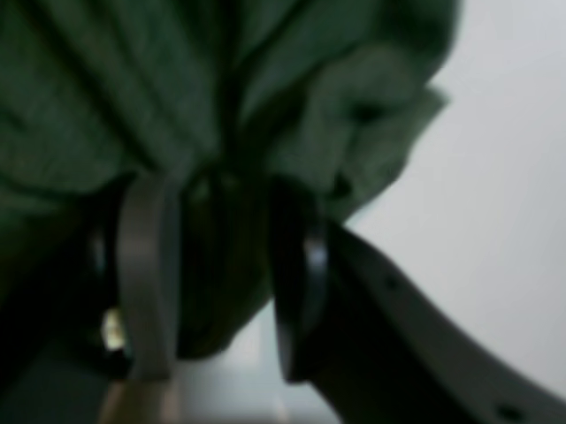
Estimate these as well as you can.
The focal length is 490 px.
Based on this photo, what's the distance between the spot at pixel <447, 255> and the spot at pixel <436, 155> (cm)?
3.5
Of the spot at pixel <436, 155> and the spot at pixel <390, 149>, which is a longer way from the camera?
spot at pixel <436, 155>
Find the distance between the spot at pixel <486, 309> and the camera. Report lengths in cm.
17.5
Say the depth of the spot at pixel <447, 255>. Report lengths in cm.
17.1
So how far away from us is the spot at pixel <460, 129> in this picture (cm)?
15.9
